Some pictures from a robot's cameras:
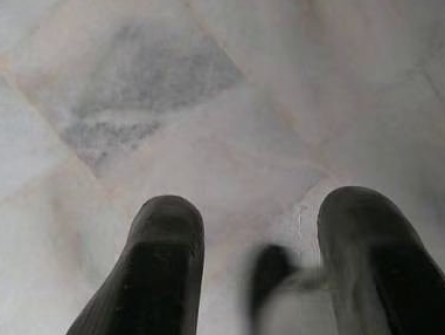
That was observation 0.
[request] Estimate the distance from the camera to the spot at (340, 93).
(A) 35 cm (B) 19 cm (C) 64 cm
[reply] (C)
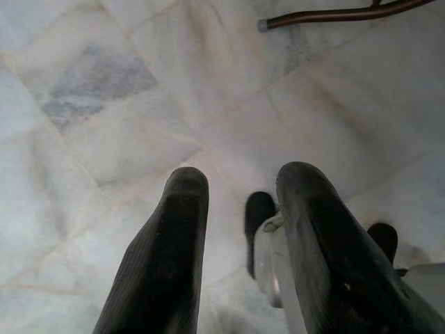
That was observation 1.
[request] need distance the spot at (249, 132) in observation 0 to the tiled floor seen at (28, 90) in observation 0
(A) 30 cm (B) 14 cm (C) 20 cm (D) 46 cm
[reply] (A)
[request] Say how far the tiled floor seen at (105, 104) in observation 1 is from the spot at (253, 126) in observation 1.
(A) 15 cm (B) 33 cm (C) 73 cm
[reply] (B)
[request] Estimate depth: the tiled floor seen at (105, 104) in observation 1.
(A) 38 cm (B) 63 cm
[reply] (B)
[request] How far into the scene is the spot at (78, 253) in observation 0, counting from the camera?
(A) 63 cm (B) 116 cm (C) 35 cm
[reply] (A)
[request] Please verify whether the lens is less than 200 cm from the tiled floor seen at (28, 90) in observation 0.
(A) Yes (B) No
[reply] (A)
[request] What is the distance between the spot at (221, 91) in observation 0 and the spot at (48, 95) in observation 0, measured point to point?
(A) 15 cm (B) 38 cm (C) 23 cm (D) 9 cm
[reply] (C)
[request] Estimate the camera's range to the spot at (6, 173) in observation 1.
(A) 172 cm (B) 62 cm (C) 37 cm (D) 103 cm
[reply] (B)
